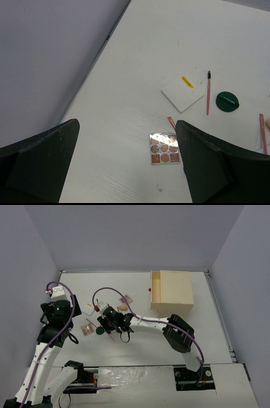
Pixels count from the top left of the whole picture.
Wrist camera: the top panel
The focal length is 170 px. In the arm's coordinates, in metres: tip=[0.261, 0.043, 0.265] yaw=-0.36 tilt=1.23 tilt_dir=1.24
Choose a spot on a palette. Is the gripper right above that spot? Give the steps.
Palette: at (164, 148)
Spot straight below the gripper: (138, 147)
Gap right in the image ~ 0.060 m
Gap up in the image ~ -0.002 m
Image right, in the arm's axes = (cos(yaw), sin(yaw)) = (cos(-0.36), sin(-0.36)) = (0.936, -0.352)
Image up, in the arm's axes = (-sin(yaw), cos(yaw)) = (0.352, 0.936)
Move = gap right * image right + gap up * image up = 0.060 * (0.936, -0.352) + (-0.002) * (0.352, 0.936) = (0.055, -0.023) m
New position = tip + move = (0.261, 0.043) + (0.055, -0.023) = (0.316, 0.020) m
Length of the move = sqrt(0.055**2 + (-0.023)**2) = 0.060 m
Lined up (within 0.02 m)? 0.060 >= 0.02, so no
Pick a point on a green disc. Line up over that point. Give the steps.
Green disc: at (227, 102)
Spot straight below the gripper: (138, 147)
Gap right in the image ~ 0.213 m
Gap up in the image ~ 0.104 m
Image right, in the arm's axes = (cos(yaw), sin(yaw)) = (cos(-0.36), sin(-0.36)) = (0.936, -0.352)
Image up, in the arm's axes = (-sin(yaw), cos(yaw)) = (0.352, 0.936)
Move = gap right * image right + gap up * image up = 0.213 * (0.936, -0.352) + 0.104 * (0.352, 0.936) = (0.236, 0.022) m
New position = tip + move = (0.261, 0.043) + (0.236, 0.022) = (0.497, 0.065) m
Length of the move = sqrt(0.236**2 + 0.022**2) = 0.237 m
Lined up before moving (within 0.02 m)? 0.237 >= 0.02, so no
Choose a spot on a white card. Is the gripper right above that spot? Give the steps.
White card: at (182, 93)
Spot straight below the gripper: (138, 147)
Gap right in the image ~ 0.108 m
Gap up in the image ~ 0.127 m
Image right, in the arm's axes = (cos(yaw), sin(yaw)) = (cos(-0.36), sin(-0.36)) = (0.936, -0.352)
Image up, in the arm's axes = (-sin(yaw), cos(yaw)) = (0.352, 0.936)
Move = gap right * image right + gap up * image up = 0.108 * (0.936, -0.352) + 0.127 * (0.352, 0.936) = (0.146, 0.081) m
New position = tip + move = (0.261, 0.043) + (0.146, 0.081) = (0.407, 0.124) m
Length of the move = sqrt(0.146**2 + 0.081**2) = 0.167 m
Lined up (within 0.02 m)? 0.167 >= 0.02, so no
